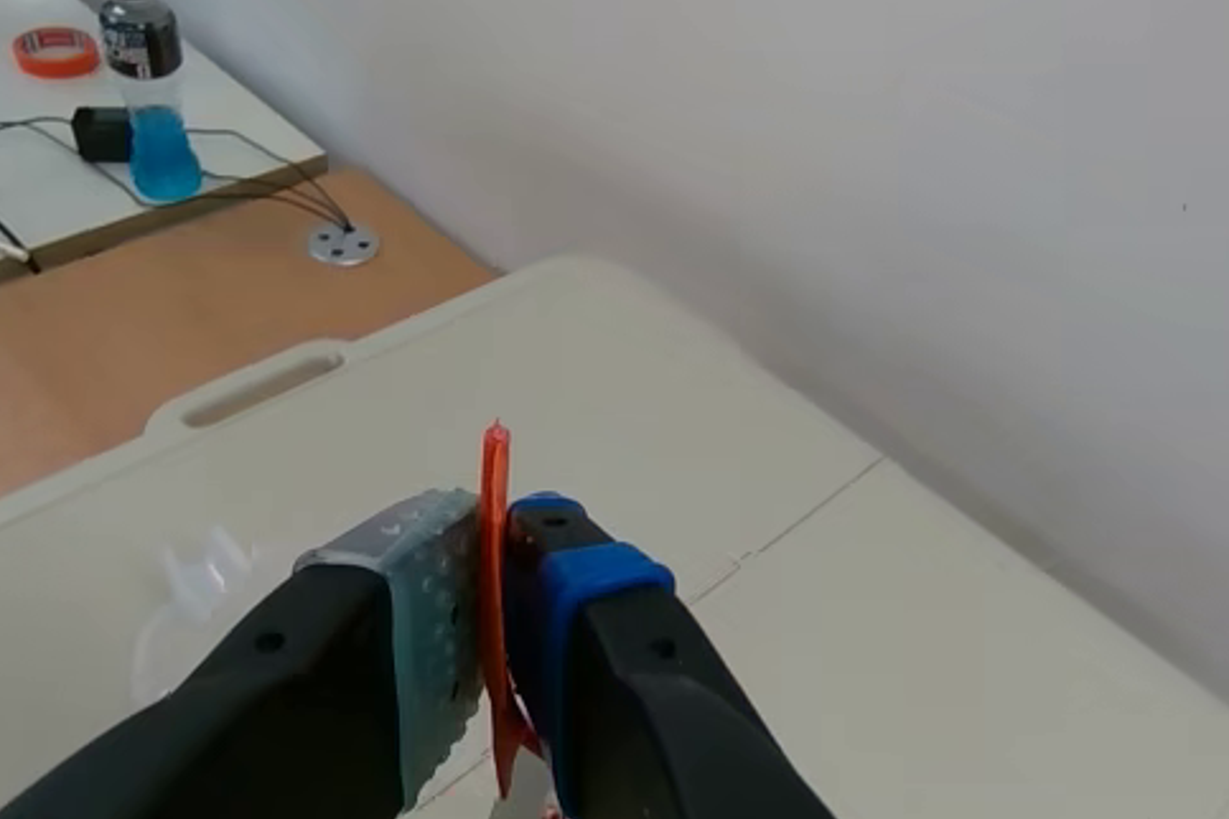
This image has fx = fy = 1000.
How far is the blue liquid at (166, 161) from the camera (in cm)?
101.1
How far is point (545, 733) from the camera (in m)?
0.11
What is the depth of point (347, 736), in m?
0.09
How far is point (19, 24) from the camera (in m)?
1.24
